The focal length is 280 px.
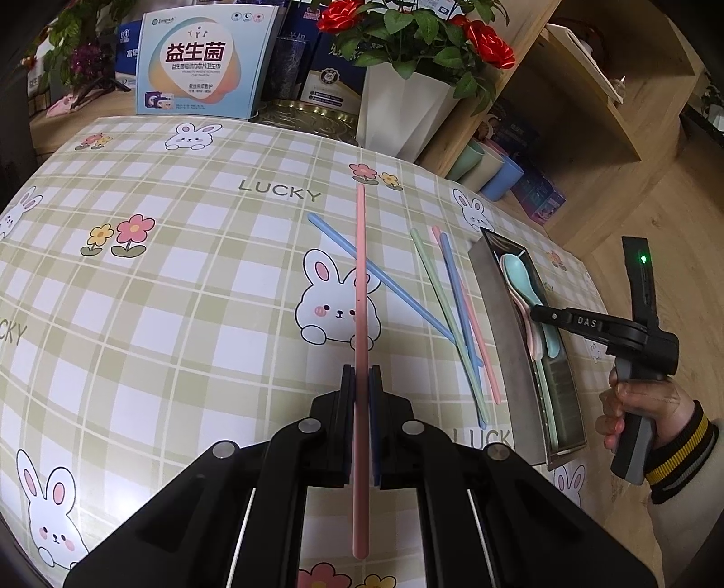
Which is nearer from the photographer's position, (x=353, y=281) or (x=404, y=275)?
(x=353, y=281)

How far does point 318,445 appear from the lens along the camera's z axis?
0.07 m

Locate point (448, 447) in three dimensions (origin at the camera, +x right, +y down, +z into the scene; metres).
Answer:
(0.025, 0.042, 0.068)

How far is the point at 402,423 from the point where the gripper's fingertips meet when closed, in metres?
0.05

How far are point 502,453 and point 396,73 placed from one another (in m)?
0.43

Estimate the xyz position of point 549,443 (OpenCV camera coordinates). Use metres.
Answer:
(0.161, 0.121, 0.174)

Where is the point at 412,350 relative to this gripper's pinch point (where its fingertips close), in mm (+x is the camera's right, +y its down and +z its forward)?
(44, 7, 97)

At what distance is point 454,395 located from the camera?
0.22 metres

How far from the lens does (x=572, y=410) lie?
221 millimetres

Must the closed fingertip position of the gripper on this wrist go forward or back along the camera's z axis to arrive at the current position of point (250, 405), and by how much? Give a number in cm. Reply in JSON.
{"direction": "forward", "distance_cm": 2.8}

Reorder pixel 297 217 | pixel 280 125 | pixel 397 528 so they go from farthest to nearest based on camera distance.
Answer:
pixel 280 125 > pixel 297 217 > pixel 397 528

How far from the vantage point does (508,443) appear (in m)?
0.21

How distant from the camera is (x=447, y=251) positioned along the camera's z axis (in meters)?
0.31

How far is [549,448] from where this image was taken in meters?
0.17

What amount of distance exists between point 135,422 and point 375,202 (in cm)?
32.9

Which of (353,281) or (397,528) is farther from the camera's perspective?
(353,281)

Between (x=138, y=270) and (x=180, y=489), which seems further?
(x=138, y=270)

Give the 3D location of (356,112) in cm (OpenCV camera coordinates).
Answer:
(-0.8, -45.3, 56.2)

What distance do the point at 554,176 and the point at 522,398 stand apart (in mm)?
710

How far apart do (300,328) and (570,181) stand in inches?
30.57

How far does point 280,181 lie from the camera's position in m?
0.29

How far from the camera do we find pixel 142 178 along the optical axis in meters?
0.22

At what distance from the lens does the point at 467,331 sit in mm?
257

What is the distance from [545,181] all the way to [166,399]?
2.743ft

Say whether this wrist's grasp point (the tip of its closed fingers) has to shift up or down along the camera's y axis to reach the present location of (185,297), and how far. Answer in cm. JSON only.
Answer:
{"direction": "up", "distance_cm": 3.7}

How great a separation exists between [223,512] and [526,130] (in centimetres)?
90.1

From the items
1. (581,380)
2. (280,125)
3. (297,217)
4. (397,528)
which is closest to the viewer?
(397,528)
